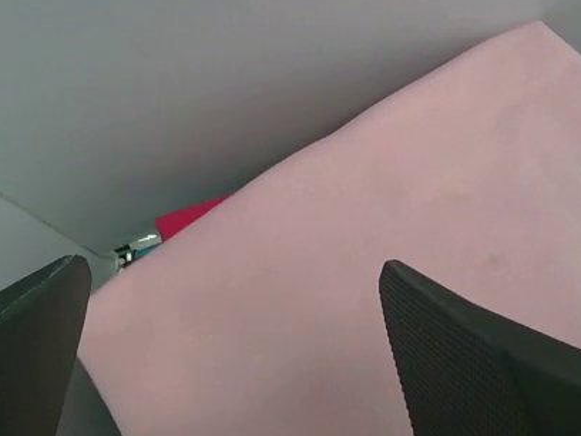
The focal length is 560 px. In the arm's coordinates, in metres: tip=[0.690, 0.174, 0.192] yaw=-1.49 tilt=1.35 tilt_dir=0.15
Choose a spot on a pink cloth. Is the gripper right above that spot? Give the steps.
Pink cloth: at (510, 175)
Spot straight below the gripper: (290, 339)
Offset right in the image: about 0.095 m
Offset up in the image: about 0.065 m
Image right, in the arm's axes = (cos(yaw), sin(yaw)) = (cos(-1.49), sin(-1.49)) = (0.081, -0.997)
Image up, in the arm's axes = (-sin(yaw), cos(yaw)) = (0.997, 0.081)
Move = offset right * image right + offset up * image up = 0.095 * (0.081, -0.997) + 0.065 * (0.997, 0.081) = (0.073, -0.089) m
Goal = tip + move = (0.690, 0.174) + (0.073, -0.089) = (0.763, 0.085) m
Length of the move = sqrt(0.073^2 + (-0.089)^2) = 0.115 m
Lined up (within 0.02 m)? 0.115 >= 0.02, so no
